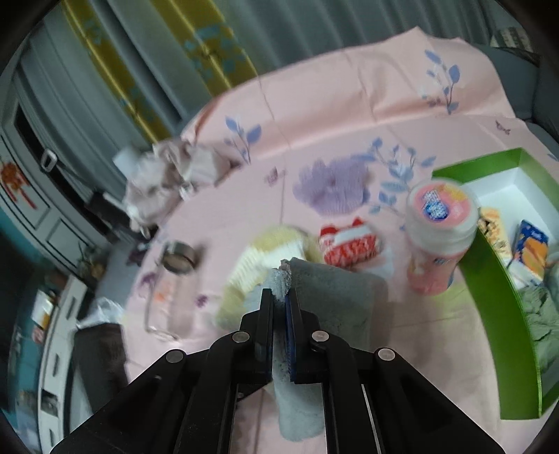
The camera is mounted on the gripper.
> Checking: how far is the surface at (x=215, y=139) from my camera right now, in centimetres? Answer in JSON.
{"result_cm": 56}
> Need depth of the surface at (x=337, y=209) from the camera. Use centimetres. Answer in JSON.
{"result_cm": 31}
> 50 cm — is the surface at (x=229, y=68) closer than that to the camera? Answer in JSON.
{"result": false}
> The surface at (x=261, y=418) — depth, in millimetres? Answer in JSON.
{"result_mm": 168}
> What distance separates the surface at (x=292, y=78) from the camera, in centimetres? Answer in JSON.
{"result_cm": 44}
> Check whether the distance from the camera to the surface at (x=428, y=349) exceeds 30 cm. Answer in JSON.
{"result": false}
